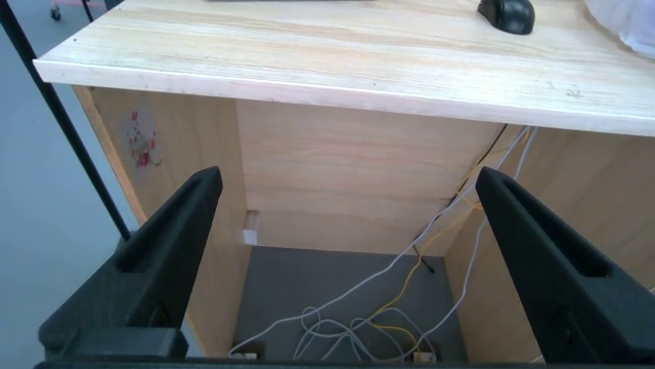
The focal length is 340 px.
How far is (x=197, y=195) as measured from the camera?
11.2 centimetres

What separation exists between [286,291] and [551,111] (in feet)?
3.442

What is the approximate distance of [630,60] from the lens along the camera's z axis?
0.386 meters

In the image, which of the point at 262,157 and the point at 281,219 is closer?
the point at 262,157

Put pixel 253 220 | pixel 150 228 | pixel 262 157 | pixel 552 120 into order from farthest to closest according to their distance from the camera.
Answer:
pixel 253 220, pixel 262 157, pixel 552 120, pixel 150 228

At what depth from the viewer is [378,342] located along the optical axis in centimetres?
109.9

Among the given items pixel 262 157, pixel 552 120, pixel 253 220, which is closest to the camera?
pixel 552 120

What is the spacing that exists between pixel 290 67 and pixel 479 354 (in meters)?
1.101

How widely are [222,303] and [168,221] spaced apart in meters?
0.843

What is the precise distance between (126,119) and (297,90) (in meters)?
0.212

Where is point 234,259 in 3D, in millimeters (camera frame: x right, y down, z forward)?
(-266, 202, 983)

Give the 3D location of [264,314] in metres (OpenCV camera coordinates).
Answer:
(-0.207, 0.408, 1.121)

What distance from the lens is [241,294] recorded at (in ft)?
3.699

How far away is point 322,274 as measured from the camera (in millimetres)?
1231

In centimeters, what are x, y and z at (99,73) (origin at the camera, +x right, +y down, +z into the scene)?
(-16.3, -8.3, 24.5)

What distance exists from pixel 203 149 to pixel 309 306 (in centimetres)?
72.2

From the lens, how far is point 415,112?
10.17 inches

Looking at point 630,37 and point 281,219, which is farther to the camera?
point 281,219

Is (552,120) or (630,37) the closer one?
(552,120)

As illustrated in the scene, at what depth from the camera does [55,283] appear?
3.403 feet

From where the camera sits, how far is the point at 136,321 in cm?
7.3

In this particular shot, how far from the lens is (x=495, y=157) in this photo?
95.0cm

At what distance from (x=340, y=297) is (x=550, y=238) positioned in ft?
3.744
